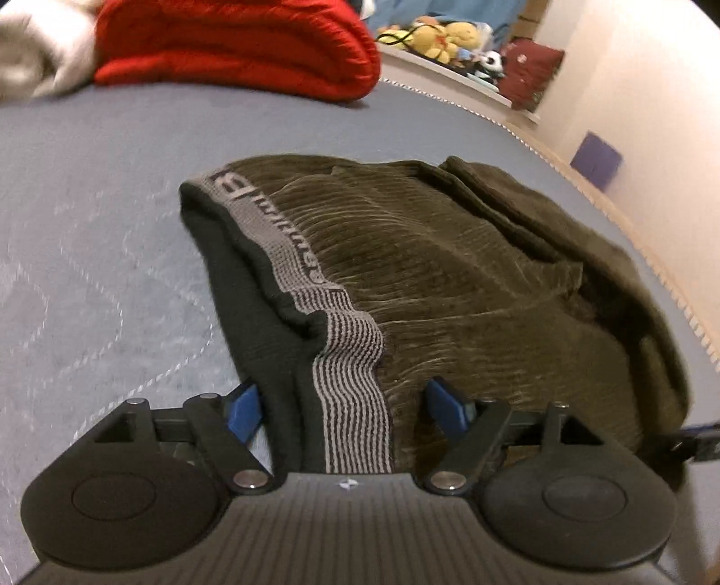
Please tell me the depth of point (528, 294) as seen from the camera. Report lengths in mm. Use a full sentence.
Point (528, 294) has a depth from the camera of 271 millimetres.

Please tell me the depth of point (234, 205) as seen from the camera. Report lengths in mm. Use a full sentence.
Point (234, 205) has a depth from the camera of 209 millimetres.

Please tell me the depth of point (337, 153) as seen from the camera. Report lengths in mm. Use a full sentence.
Point (337, 153) has a depth from the camera of 399 millimetres.

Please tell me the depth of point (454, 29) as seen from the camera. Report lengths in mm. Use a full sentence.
Point (454, 29) has a depth from the camera of 1044 millimetres.

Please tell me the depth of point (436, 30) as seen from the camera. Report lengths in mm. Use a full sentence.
Point (436, 30) has a depth from the camera of 1050 millimetres.

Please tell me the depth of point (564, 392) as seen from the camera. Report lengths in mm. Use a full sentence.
Point (564, 392) has a depth from the camera of 211 millimetres.

